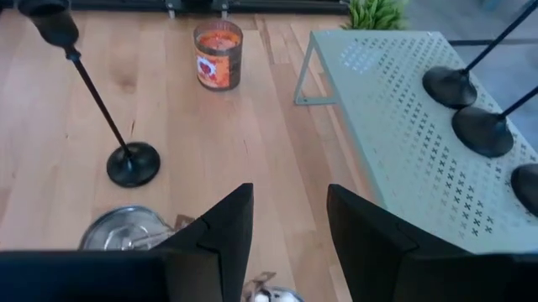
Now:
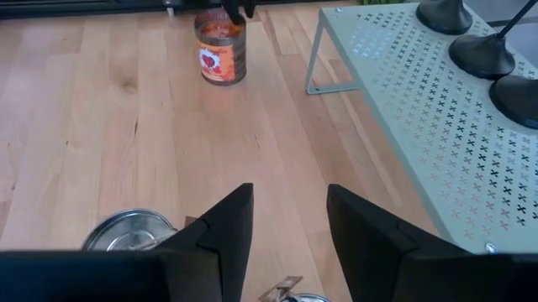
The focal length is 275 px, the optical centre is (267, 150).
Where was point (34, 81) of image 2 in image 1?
[35, 74]
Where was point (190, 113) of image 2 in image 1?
[185, 115]
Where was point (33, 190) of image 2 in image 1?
[32, 180]
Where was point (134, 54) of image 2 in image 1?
[134, 53]
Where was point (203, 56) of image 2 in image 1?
[200, 63]
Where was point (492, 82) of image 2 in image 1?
[455, 111]
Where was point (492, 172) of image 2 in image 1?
[444, 192]
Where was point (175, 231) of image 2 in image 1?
[167, 227]
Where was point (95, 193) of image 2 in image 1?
[91, 186]
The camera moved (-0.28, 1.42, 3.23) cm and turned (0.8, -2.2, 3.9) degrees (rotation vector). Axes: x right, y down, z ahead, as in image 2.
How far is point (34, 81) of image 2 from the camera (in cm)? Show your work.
In image 1: (35, 74)
Lens distortion: small
Without the rotation = (35, 74) rotated by (-0.8, 2.2, -3.9) degrees = (49, 95)
Disparity in x = 49 - 34 = 15 px
Pixels from centre = 49 - 267 = -218 px
Depth = (focal length * move right - pixels from centre * move ahead) / disparity = (275 * (-0.28) - (-218) * 3.23) / 15 = (-77 - (-704.14)) / 15 = 627.14 / 15 = 41.8 cm
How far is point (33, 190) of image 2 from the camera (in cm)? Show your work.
In image 1: (32, 180)
Lens distortion: small
Without the rotation = (32, 180) rotated by (-0.8, 2.2, -3.9) degrees = (52, 198)
Disparity in x = 52 - 33 = 19 px
Pixels from centre = 52 - 267 = -215 px
Depth = (focal length * move right - pixels from centre * move ahead) / disparity = (275 * (-0.28) - (-215) * 3.23) / 19 = (-77 - (-694.45)) / 19 = 617.45 / 19 = 32.5 cm
